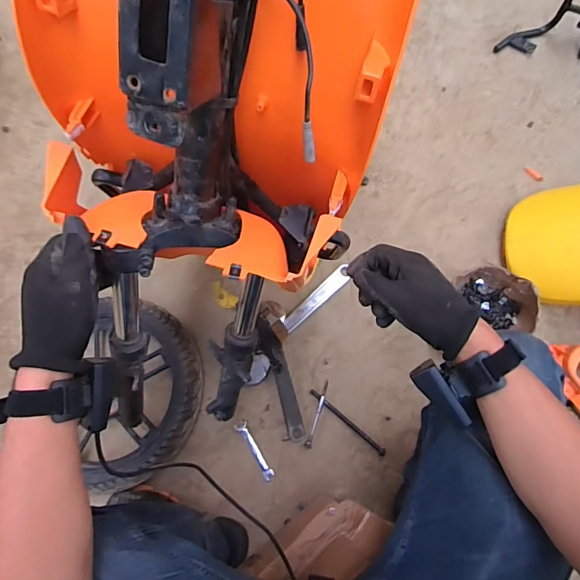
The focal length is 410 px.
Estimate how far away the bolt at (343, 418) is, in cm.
84.8
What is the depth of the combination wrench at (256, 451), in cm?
84.7
